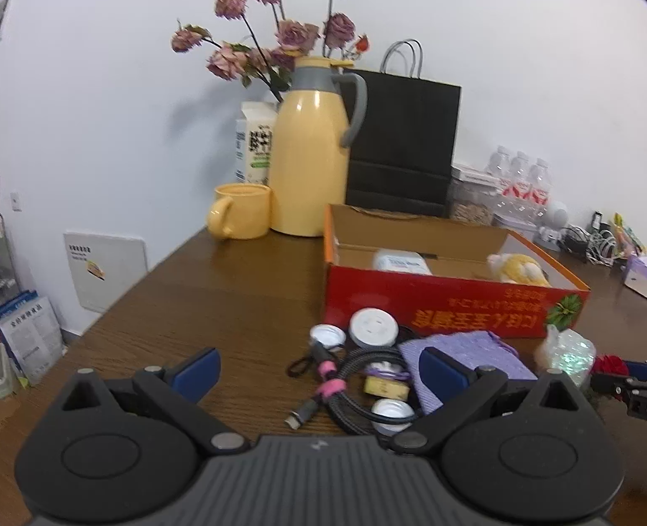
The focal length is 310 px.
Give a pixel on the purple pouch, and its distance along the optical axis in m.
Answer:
(469, 353), 0.220 m

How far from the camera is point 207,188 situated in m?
0.787

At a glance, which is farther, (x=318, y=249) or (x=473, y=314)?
(x=318, y=249)

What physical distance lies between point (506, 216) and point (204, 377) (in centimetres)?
72.7

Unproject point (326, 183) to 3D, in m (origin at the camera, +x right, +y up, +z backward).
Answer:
(0.006, 0.132, -0.510)

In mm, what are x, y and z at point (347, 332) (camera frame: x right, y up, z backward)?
(23, -67, -297)

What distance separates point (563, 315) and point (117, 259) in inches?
45.62

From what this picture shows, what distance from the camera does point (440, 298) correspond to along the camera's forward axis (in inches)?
10.95

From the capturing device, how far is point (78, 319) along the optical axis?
3.424 ft

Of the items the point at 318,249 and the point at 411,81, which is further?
the point at 411,81

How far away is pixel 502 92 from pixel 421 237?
50.8cm

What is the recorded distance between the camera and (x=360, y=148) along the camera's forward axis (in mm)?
619

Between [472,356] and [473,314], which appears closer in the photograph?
[472,356]

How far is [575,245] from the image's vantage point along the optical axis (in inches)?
26.14

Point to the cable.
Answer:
(352, 387)

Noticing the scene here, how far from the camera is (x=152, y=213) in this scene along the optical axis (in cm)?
82.8

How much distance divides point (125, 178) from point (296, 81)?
2.123ft

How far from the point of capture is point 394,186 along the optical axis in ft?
2.088

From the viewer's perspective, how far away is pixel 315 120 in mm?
466
